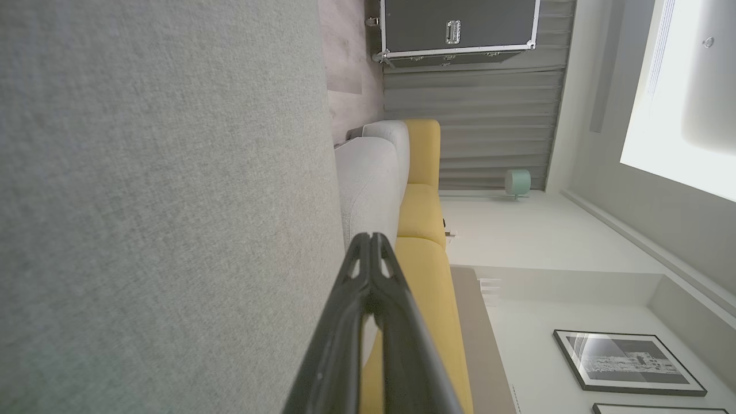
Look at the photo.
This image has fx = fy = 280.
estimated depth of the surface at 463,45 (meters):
2.11
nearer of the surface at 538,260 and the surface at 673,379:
surface at 673,379
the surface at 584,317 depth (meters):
1.84
